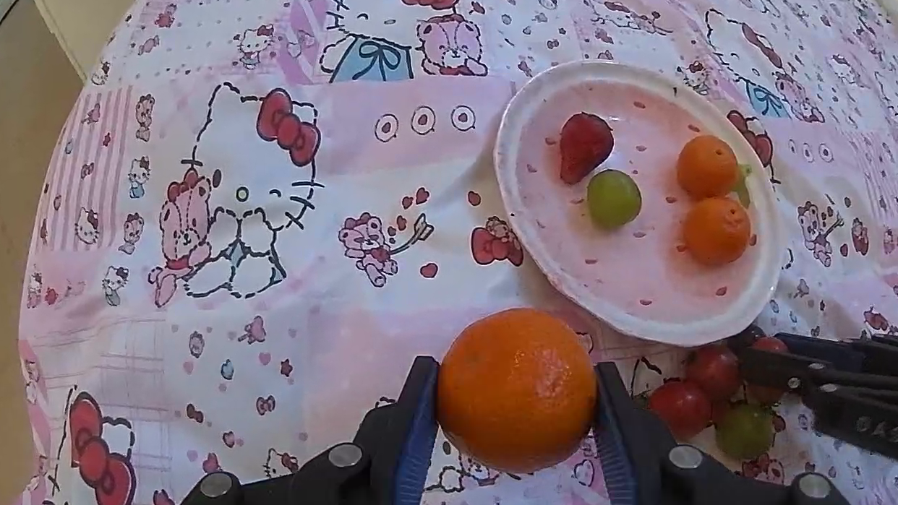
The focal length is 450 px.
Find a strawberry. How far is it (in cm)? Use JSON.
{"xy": [584, 139], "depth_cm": 25.3}
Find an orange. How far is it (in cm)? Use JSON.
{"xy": [516, 377], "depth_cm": 9.8}
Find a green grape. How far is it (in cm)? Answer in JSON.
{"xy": [612, 194], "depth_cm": 24.5}
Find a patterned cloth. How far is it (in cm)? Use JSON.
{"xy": [271, 214], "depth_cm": 20.9}
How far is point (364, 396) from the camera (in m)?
0.18
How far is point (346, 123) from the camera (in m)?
0.24
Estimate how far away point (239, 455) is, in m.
0.15
